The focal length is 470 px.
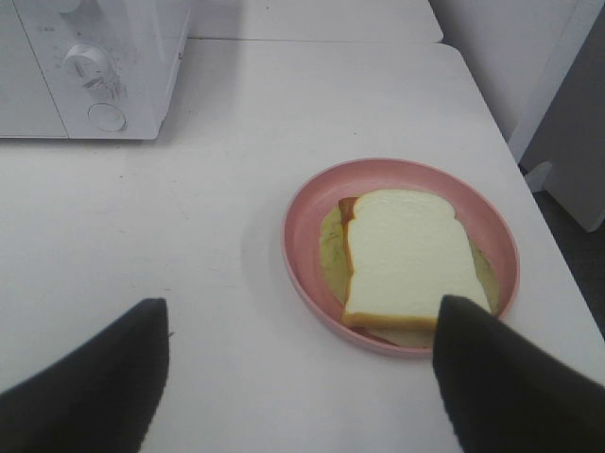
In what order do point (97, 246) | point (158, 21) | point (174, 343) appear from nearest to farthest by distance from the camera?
point (174, 343), point (97, 246), point (158, 21)

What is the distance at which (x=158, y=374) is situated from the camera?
11.0 centimetres

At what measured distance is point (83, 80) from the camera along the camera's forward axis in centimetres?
43.8

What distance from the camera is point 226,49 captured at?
0.667m

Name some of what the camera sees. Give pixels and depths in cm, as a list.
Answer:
- sandwich (407, 260): 37.5 cm

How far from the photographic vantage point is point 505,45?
60.4 cm

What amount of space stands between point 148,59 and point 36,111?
0.420 feet

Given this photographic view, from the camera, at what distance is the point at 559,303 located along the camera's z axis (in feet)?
1.311

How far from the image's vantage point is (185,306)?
38.4 cm

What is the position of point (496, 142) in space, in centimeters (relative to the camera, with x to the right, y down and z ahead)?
(22.5, -7.6, 54.8)

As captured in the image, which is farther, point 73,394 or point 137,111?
point 137,111

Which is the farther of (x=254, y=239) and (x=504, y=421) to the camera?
(x=254, y=239)

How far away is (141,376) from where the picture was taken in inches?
3.92

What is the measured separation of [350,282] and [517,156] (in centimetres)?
36.2

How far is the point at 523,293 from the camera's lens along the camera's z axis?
405mm

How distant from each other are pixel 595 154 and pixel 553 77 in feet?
2.356

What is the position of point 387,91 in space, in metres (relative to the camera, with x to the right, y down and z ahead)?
(0.110, -0.151, 0.612)

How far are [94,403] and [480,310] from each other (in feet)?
0.265
